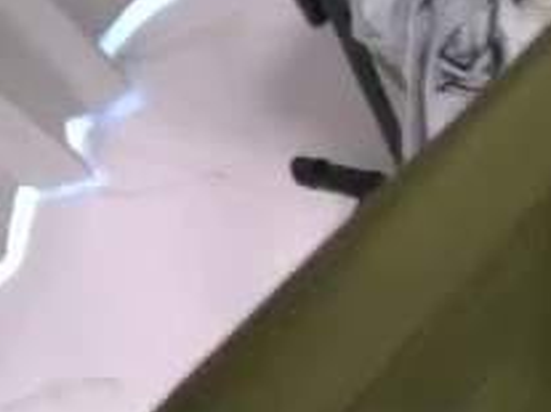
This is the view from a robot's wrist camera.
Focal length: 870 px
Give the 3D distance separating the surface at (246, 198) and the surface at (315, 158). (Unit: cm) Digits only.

13

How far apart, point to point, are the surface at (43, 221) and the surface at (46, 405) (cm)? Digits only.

33

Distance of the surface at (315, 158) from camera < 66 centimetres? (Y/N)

N

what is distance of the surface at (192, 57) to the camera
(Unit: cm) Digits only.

153

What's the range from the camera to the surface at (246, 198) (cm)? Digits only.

136

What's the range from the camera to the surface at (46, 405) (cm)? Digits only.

132

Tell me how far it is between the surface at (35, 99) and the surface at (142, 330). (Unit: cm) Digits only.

41

